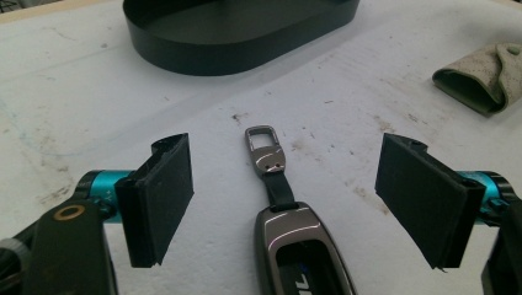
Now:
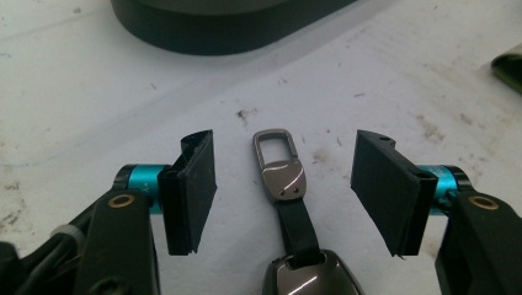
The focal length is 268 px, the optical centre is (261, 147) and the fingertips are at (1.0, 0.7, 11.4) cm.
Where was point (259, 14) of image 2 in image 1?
[248, 43]
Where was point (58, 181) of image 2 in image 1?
[96, 165]
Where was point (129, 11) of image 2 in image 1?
[146, 44]
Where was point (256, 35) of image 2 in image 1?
[246, 59]
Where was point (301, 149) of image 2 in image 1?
[282, 140]
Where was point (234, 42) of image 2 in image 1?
[229, 65]
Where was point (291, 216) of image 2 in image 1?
[274, 182]
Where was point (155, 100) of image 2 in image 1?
[168, 108]
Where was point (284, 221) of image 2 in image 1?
[269, 186]
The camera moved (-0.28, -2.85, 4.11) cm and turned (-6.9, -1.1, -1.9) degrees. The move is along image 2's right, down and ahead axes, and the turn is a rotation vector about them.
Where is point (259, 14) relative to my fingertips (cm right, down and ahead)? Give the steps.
Match in image 1: (248, 43)
Lens distortion: small
With the camera's turn undone = (248, 43) rotated by (6.9, 1.1, 1.9) degrees = (257, 4)
Shift in y = 4 − 14 = -10 px
Pixels from centre = 4 − 147 = -143 px
Depth = (focal length × move down − pixels from centre × move ahead) ÷ shift = (268 × (-2.85) − (-143) × 4.11) ÷ (-10) = (-763.8 − (-587.73)) ÷ (-10) = -176.07 ÷ (-10) = 17.6 cm
Right of the camera = (x − centre x) × depth ÷ focal length = (259 − 261) × 17.6 ÷ 268 = -0.1 cm
Down from the camera = (y − centre y) × depth ÷ focal length = (14 − 147) × 17.6 ÷ 268 = -8.7 cm
From the fingertips = (right, down, depth) − fingertips = (-0.1, -8.7, 17.6) − (1.0, 0.7, 11.4) = (-1.1, -9.4, 6.2) cm
Between the fingers? no
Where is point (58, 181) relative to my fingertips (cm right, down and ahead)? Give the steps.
Match in image 1: (96, 165)
Lens distortion: small
With the camera's turn undone = (96, 165) rotated by (6.9, 1.1, 1.9) degrees = (103, 127)
Shift in y = 127 − 181 = -54 px
Pixels from centre = 127 − 147 = -20 px
Depth = (focal length × move down − pixels from centre × move ahead) ÷ shift = (268 × (-2.85) − (-20) × 4.11) ÷ (-54) = (-763.8 − (-82.2)) ÷ (-54) = -681.6 ÷ (-54) = 12.6 cm
Right of the camera = (x − centre x) × depth ÷ focal length = (58 − 261) × 12.6 ÷ 268 = -9.5 cm
Down from the camera = (y − centre y) × depth ÷ focal length = (181 − 147) × 12.6 ÷ 268 = 1.6 cm
From the fingertips = (right, down, depth) − fingertips = (-9.5, 1.6, 12.6) − (1.0, 0.7, 11.4) = (-10.5, 0.9, 1.2) cm
Between the fingers? no
